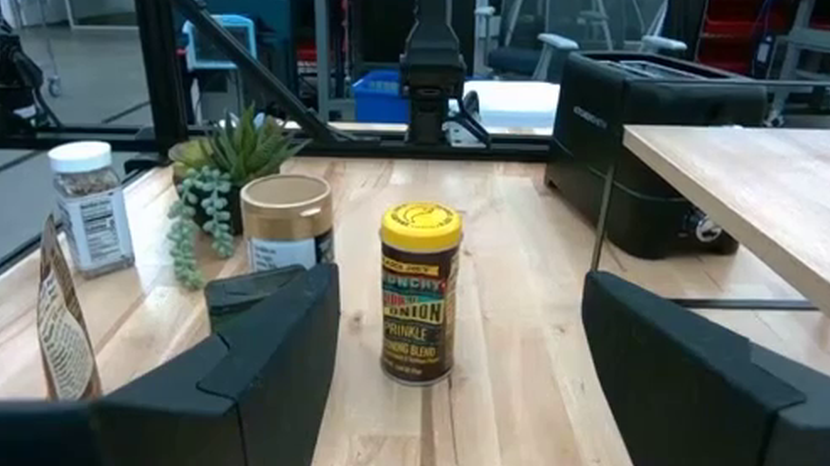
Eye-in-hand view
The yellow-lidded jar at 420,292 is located 21.9 centimeters from the end effector's fingertips.
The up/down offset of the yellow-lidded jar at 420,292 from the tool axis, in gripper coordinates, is 11.1 centimeters down.
